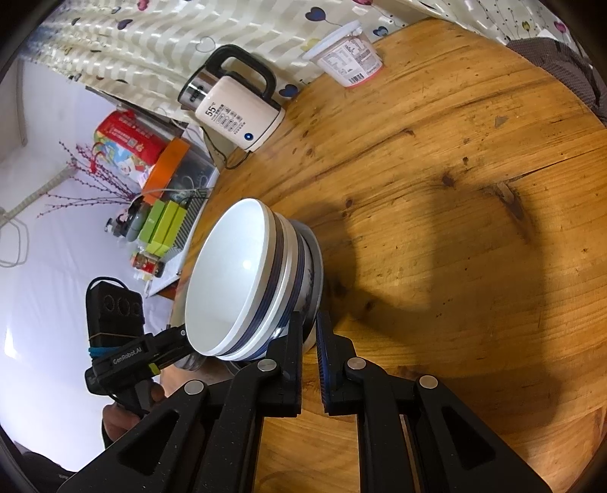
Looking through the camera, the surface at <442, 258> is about 122 mm away.
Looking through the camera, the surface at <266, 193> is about 337 mm away.
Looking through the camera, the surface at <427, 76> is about 184 mm away.
